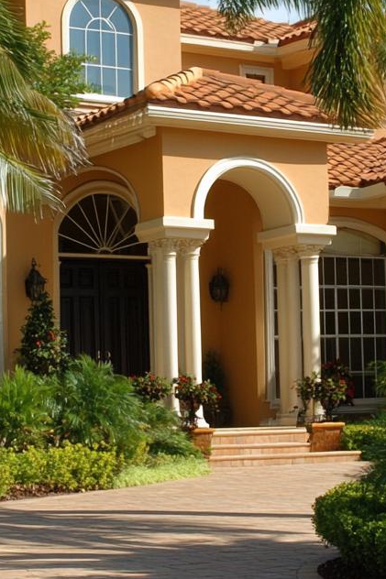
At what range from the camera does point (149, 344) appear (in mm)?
21257

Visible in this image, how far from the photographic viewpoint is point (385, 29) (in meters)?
11.9

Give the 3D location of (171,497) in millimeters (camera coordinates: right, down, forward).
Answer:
(-234, 2314, 14588)

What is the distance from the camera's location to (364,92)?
12078 millimetres

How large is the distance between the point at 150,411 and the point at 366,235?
695cm

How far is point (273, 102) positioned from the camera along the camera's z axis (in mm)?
19975

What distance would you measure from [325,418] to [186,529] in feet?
26.4

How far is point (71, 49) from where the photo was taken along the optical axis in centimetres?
2120

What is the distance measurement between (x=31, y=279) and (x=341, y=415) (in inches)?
231

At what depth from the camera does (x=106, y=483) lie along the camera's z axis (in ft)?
51.2

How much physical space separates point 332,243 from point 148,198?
4557 millimetres

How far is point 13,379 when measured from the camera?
17.1m

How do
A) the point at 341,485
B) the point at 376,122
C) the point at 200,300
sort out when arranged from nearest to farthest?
the point at 341,485 → the point at 376,122 → the point at 200,300

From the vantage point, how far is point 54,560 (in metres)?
10.5

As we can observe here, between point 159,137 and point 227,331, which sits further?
point 227,331

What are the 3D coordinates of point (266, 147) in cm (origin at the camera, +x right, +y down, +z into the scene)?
(113, -219, 1979)

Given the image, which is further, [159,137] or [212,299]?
[212,299]

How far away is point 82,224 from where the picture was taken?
21065 millimetres

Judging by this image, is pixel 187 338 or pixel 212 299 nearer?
pixel 187 338

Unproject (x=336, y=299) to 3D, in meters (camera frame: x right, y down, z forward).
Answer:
(2.46, 0.16, 22.37)

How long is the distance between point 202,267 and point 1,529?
35.0 feet

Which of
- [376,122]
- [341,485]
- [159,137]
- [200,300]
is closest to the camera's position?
[341,485]

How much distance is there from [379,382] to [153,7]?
24.3ft
